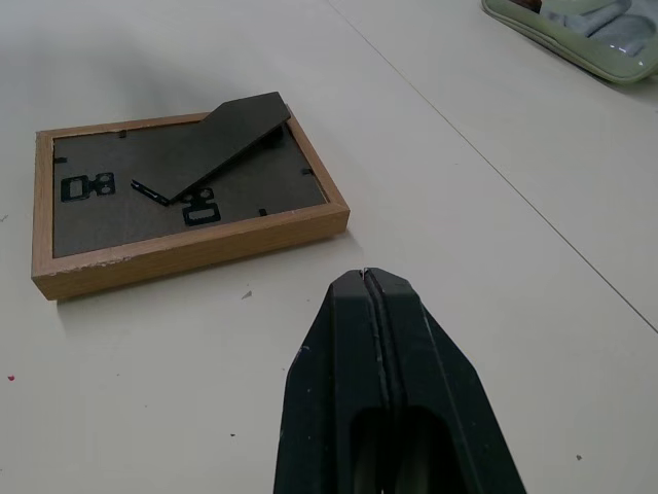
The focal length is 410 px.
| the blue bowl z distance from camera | not in this picture |
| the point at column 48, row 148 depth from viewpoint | 24.0 centimeters |
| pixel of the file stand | no file stand in this image |
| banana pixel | not in the image |
